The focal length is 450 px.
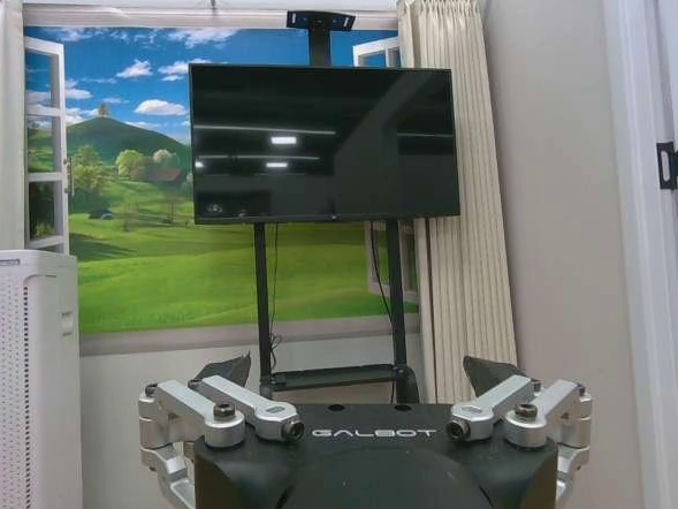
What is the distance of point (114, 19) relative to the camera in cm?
181.1

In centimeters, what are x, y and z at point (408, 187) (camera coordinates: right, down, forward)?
(25.4, -24.9, 167.4)

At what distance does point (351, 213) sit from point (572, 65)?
85.8cm

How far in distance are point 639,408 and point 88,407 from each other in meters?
1.857

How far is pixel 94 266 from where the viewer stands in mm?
1746

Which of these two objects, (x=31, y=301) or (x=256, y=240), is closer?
(x=31, y=301)

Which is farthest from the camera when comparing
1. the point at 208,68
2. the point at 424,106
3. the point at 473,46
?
the point at 473,46

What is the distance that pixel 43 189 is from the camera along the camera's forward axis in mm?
1739

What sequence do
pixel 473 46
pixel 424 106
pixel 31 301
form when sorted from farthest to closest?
1. pixel 473 46
2. pixel 424 106
3. pixel 31 301

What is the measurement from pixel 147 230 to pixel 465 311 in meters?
1.296

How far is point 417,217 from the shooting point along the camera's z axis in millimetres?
1681

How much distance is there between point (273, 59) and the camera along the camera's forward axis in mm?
1885

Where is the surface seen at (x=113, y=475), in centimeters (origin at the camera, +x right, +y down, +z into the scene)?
(-87.4, 85.6, 171.0)

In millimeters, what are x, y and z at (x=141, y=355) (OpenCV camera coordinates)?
(-778, 396, 1748)

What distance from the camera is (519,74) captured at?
171.2cm

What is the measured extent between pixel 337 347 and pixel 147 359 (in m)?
0.752

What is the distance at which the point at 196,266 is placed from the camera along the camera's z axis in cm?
179.4

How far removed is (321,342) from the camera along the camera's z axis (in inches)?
72.33

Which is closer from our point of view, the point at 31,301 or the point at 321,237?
the point at 31,301

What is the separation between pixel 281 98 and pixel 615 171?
3.588 ft

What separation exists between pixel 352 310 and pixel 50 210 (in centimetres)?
125.7

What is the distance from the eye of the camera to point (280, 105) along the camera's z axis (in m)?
1.608

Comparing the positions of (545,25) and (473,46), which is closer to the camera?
(545,25)
